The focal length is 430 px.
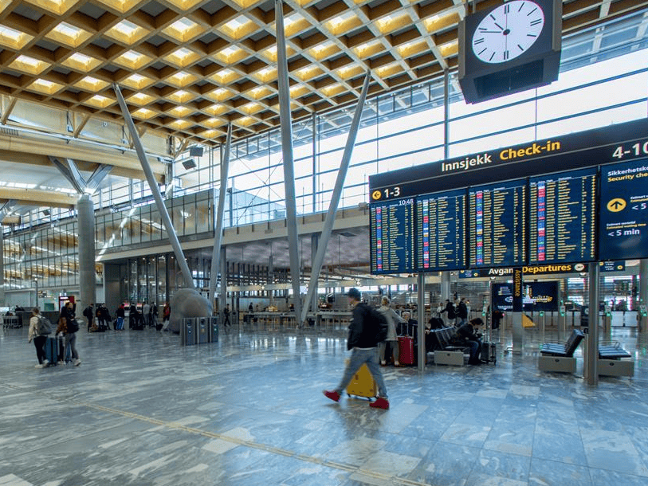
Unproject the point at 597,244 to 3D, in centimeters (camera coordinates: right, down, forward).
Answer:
(477, 2, 771)

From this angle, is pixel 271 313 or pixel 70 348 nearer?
pixel 70 348

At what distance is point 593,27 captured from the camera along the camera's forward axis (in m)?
19.7

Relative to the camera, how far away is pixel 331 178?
2577 centimetres

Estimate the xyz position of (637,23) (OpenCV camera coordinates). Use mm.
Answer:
(13622, -9586, 19228)

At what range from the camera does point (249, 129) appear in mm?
28748

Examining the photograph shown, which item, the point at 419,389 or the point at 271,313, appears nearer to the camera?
the point at 419,389

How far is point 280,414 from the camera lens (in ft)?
19.0

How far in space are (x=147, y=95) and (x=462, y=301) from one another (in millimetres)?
19470

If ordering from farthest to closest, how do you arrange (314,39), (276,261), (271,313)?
(276,261), (271,313), (314,39)

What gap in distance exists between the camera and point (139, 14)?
16439 millimetres

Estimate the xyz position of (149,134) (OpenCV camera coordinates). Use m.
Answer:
(-13.17, -8.19, 31.34)

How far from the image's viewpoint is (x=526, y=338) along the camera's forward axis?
1666 cm

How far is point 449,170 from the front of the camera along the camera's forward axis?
9.50 meters

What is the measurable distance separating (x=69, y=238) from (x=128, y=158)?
1598 cm

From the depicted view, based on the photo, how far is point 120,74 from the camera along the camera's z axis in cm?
2089

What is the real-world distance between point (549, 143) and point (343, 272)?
127 feet

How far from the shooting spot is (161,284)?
113ft

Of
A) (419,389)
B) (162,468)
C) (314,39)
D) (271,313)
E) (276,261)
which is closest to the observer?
(162,468)

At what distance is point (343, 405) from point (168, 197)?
102ft

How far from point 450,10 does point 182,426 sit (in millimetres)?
18568

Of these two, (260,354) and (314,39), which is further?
(314,39)

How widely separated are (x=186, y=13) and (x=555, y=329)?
871 inches
